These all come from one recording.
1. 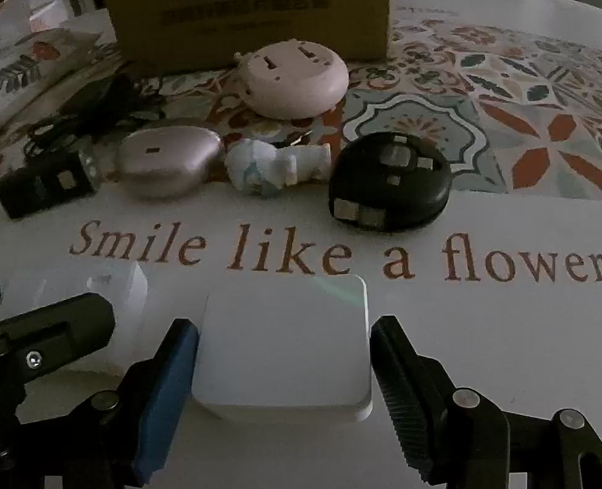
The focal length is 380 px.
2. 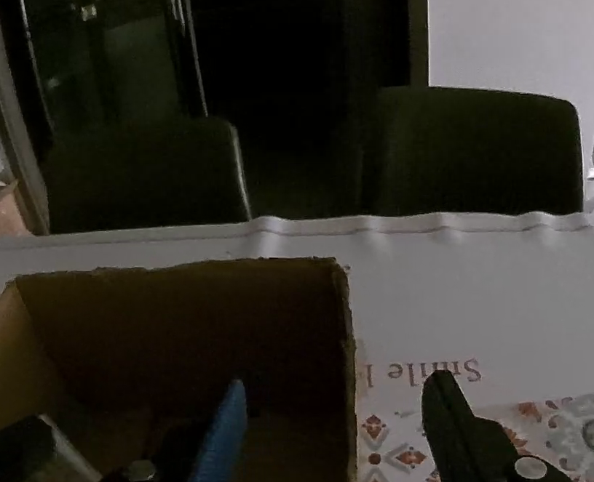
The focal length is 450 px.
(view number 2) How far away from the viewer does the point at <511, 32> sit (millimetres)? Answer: I'd estimate 1106 mm.
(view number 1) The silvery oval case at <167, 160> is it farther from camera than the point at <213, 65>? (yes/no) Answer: No.
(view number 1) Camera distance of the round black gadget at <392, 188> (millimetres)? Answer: 151 mm, roughly.
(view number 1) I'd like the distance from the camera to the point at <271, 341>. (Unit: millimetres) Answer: I'd say 109 mm.
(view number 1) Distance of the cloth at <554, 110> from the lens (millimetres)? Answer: Maybe 226 mm.
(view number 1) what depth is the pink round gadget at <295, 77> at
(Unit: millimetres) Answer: Estimated at 204 mm.
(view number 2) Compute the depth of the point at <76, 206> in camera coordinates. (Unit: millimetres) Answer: About 677 mm.
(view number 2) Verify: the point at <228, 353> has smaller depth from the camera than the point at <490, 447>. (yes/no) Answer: No.
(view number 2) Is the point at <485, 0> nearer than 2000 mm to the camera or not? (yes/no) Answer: Yes.
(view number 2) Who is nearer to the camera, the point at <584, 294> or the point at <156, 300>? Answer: Looks like the point at <156, 300>.
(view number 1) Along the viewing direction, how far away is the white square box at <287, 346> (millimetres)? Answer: It's roughly 107 mm from the lens.
